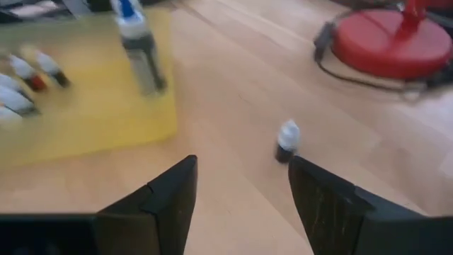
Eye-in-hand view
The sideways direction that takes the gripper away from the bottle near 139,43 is right.
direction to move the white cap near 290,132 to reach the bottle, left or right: left
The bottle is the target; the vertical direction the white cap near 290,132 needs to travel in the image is up.
